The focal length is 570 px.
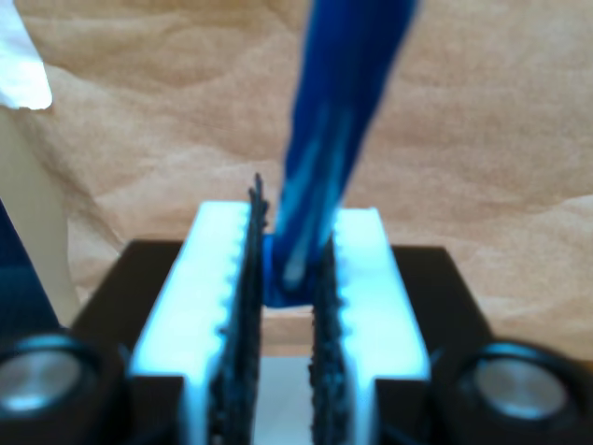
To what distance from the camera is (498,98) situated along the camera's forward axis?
284 mm

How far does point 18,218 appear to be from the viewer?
14.40 inches

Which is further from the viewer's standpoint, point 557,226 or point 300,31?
point 557,226

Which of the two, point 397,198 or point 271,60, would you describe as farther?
point 397,198

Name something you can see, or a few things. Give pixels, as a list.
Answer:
- cable (320, 158)

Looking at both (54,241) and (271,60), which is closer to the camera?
(271,60)

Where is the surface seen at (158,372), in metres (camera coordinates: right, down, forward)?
(-0.016, 0.017, 0.066)

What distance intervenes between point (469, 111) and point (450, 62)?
0.101 feet

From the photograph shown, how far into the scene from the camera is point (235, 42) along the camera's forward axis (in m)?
0.274

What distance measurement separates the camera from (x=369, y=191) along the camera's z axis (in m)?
0.331

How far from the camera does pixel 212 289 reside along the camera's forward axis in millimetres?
81

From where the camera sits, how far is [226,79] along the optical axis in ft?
0.946

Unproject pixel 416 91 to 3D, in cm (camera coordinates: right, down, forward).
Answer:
(6.1, -6.6, 28.6)

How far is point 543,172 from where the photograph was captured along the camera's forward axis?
1.028ft

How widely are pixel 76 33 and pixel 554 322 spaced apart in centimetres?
33.0

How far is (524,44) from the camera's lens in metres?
0.263

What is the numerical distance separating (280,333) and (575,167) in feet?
0.704

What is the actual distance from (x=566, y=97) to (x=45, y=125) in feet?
0.882
